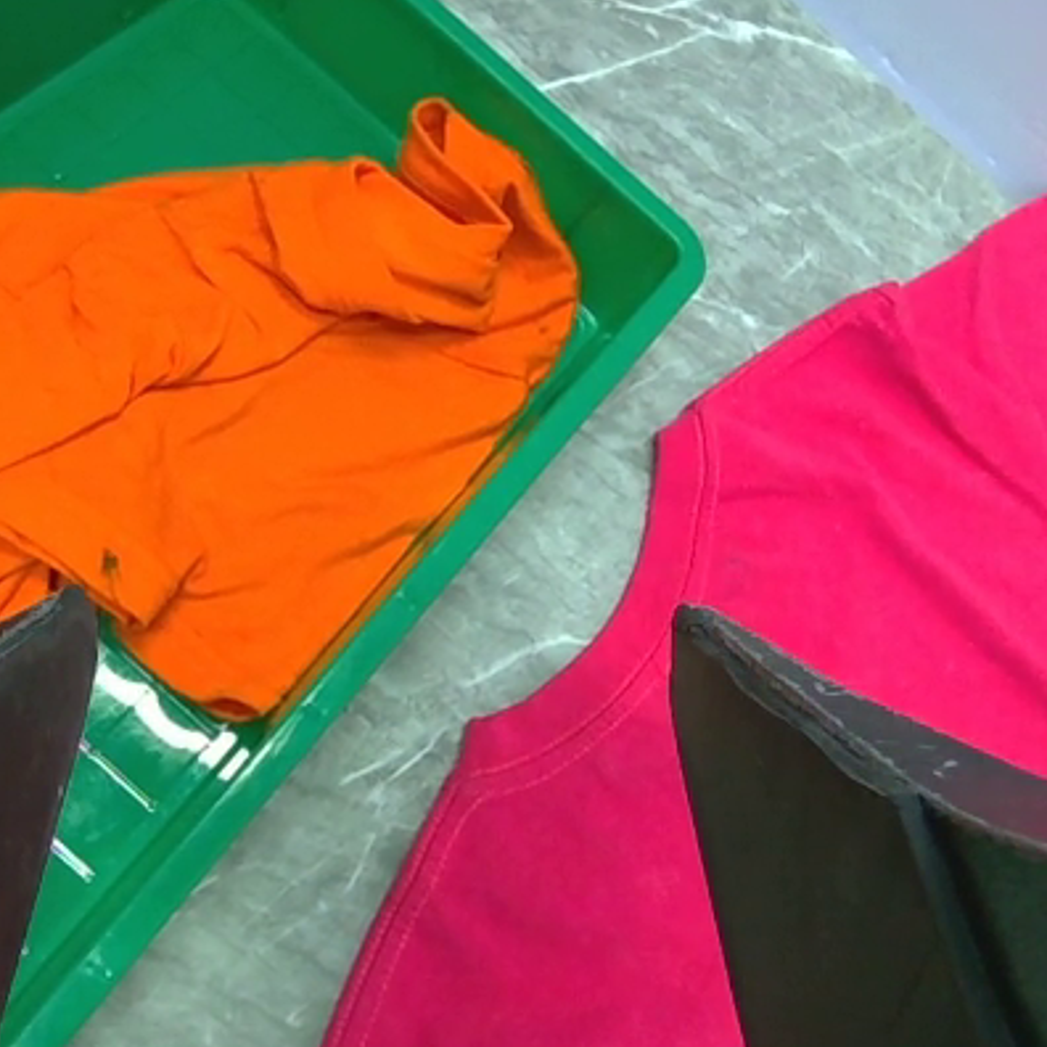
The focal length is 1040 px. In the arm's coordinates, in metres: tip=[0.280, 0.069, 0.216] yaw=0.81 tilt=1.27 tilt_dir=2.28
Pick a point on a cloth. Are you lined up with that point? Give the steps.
Cloth: at (966, 493)
Where the gripper would land, going straight down: (199, 771)
Error right in the picture ≈ 0.323 m
Error up in the picture ≈ 0.135 m
Picture right, in the arm's axes = (cos(yaw), sin(yaw)) = (cos(0.81), sin(0.81)) = (0.689, 0.724)
Picture up, in the arm's axes = (-sin(yaw), cos(yaw)) = (-0.724, 0.689)
Move = error right · picture right + error up · picture up = 0.323 · (0.689, 0.724) + 0.135 · (-0.724, 0.689) = (0.125, 0.327) m
New position = tip + move = (0.280, 0.069) + (0.125, 0.327) = (0.405, 0.396) m
Distance to move = √(0.125² + 0.327²) = 0.350 m
Lined up (within 0.02 m)? 0.350 ≥ 0.02, so no
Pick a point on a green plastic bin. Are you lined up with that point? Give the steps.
Green plastic bin: at (191, 17)
Where the gripper would land, going straight down: (199, 771)
Error right in the picture ≈ -0.032 m
Error up in the picture ≈ 0.293 m
Picture right, in the arm's axes = (cos(yaw), sin(yaw)) = (cos(0.81), sin(0.81)) = (0.689, 0.724)
Picture up, in the arm's axes = (-sin(yaw), cos(yaw)) = (-0.724, 0.689)
Move = error right · picture right + error up · picture up = -0.032 · (0.689, 0.724) + 0.293 · (-0.724, 0.689) = (-0.234, 0.179) m
New position = tip + move = (0.280, 0.069) + (-0.234, 0.179) = (0.046, 0.248) m
Distance to move = √((-0.234)² + 0.179²) = 0.295 m
Lined up (within 0.02 m)? 0.295 ≥ 0.02, so no
